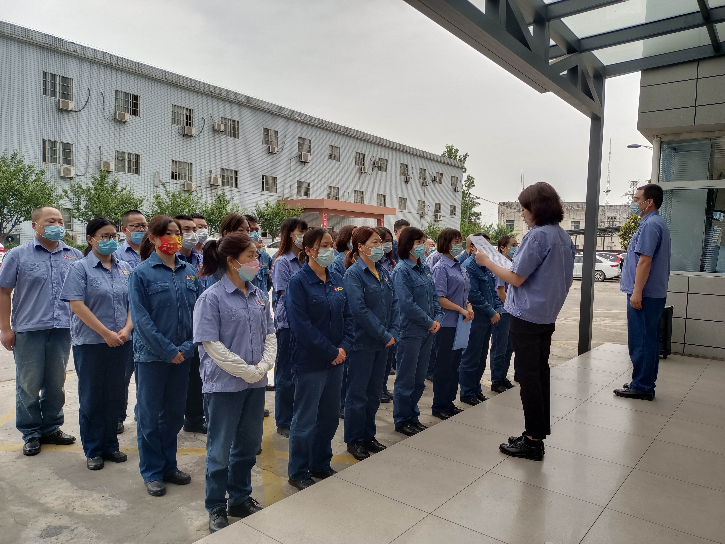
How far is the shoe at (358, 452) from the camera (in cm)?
368.1
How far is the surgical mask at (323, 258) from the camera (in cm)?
309.0
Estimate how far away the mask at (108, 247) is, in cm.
337.7
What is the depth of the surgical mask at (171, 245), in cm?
306.0
